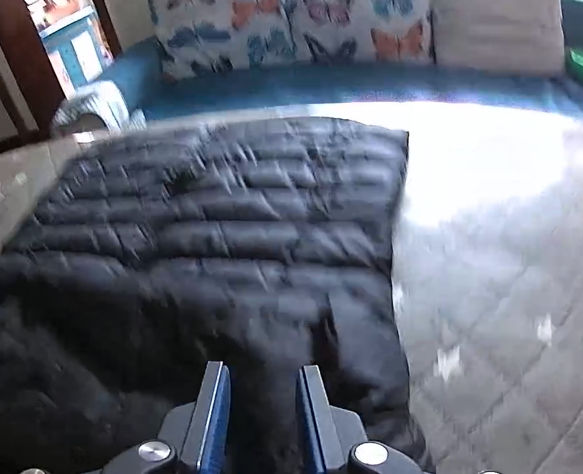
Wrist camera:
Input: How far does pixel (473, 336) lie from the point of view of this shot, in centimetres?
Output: I'd estimate 26.7 cm.
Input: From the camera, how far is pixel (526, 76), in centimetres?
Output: Around 136.3 cm.
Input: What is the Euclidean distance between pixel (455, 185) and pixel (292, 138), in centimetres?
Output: They're about 18.3 cm apart.
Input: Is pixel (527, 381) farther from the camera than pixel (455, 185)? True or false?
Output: False
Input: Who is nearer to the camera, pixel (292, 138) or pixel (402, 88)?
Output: pixel (292, 138)
